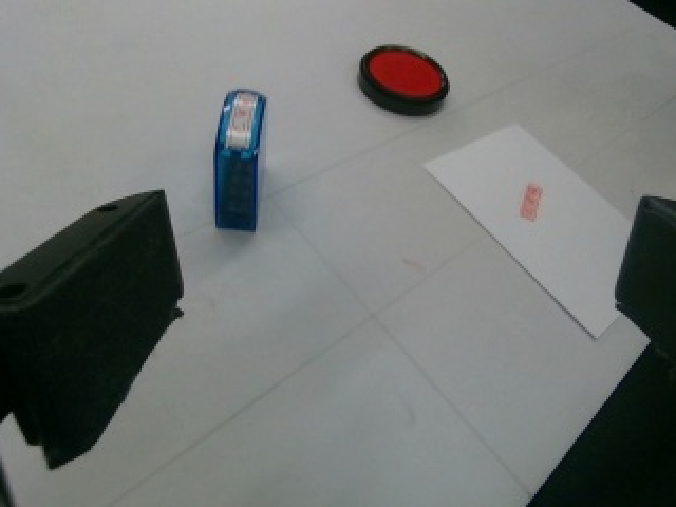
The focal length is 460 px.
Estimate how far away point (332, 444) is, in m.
0.19
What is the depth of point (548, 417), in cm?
22.1
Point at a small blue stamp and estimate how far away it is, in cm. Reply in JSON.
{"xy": [237, 159], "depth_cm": 20.4}
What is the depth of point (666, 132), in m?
0.40
